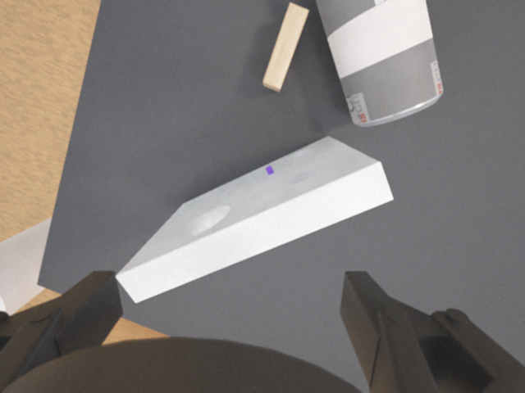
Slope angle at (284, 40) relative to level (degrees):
0
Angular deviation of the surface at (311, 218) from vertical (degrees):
90
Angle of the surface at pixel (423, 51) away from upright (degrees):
64
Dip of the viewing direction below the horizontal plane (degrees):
71
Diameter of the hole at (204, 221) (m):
0.041
